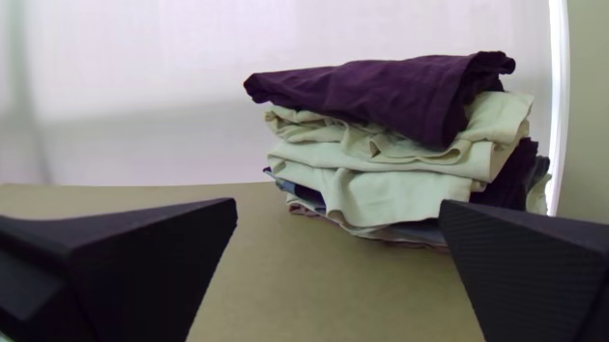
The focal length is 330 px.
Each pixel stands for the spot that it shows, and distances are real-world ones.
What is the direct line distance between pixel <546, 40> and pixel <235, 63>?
67.6 cm

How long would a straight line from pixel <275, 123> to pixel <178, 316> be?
35.7 cm

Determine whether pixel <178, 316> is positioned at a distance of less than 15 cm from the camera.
yep

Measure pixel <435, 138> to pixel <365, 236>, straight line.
15.1 cm

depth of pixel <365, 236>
35.4 cm

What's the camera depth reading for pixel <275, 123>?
41.8 cm

